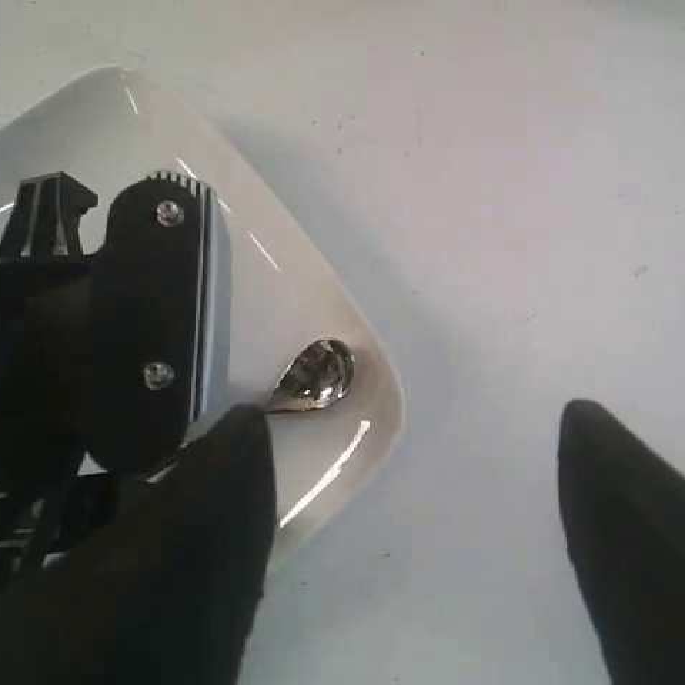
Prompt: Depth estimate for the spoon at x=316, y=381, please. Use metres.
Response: 0.332 m

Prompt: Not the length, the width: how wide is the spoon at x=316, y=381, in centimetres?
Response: 2.7 cm

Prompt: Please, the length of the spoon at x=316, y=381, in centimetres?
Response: 4.0 cm

